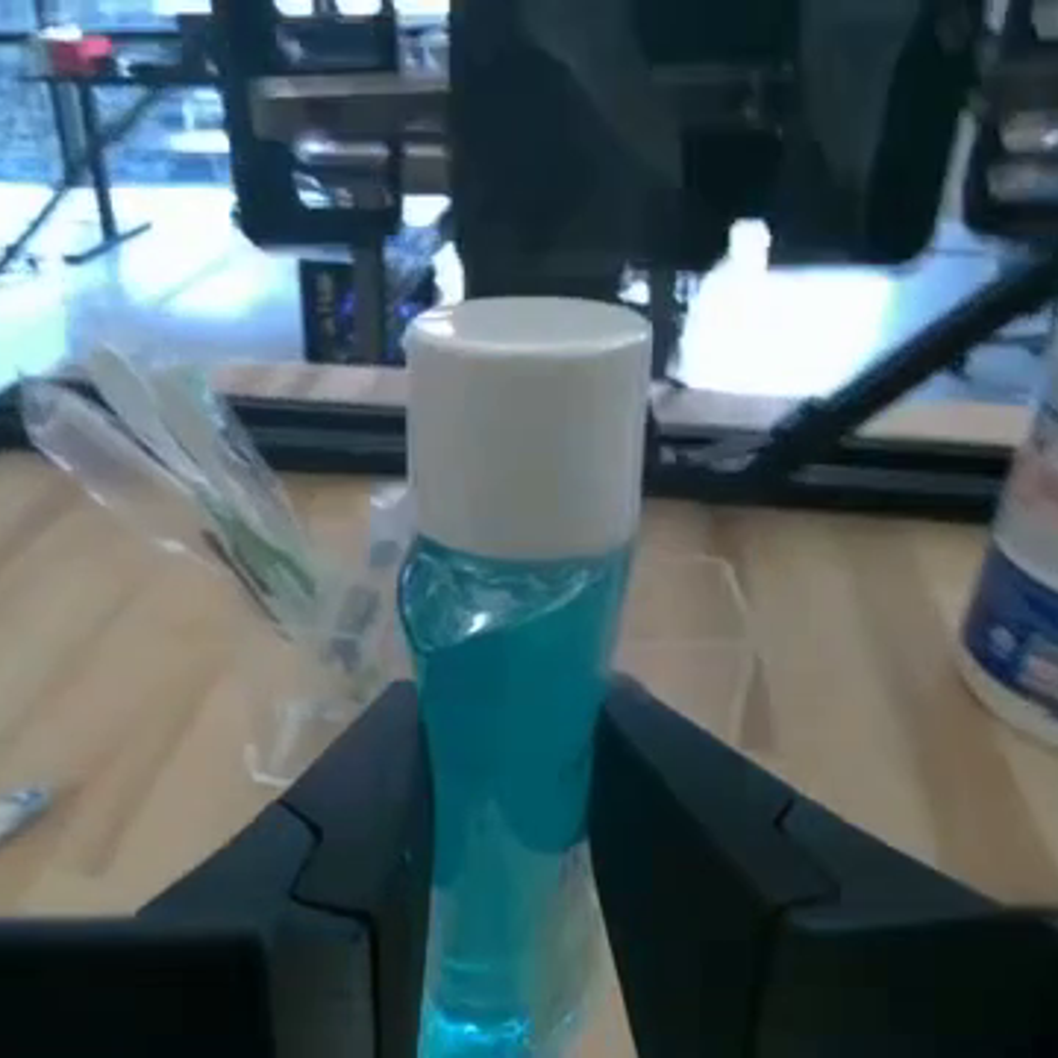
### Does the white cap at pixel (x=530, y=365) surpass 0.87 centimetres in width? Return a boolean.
true

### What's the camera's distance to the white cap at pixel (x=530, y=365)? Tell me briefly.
Along the camera's viewing axis, the white cap at pixel (x=530, y=365) is 79 millimetres out.

